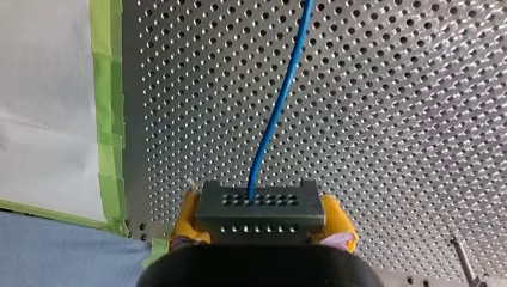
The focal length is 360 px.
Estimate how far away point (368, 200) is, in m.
0.560
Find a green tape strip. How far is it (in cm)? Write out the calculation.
Pixel: (108, 92)
Opposite edges: (96, 118), (123, 117)
Span in pixels = √((123 - 96)² + (118 - 117)²) = 27 px
True span ≈ 4.1 cm
Depth = focal length × true span / span in pixels = 360 × 4.1 / 27 = 54.7 cm
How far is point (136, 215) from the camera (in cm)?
65.9
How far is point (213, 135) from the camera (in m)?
0.530
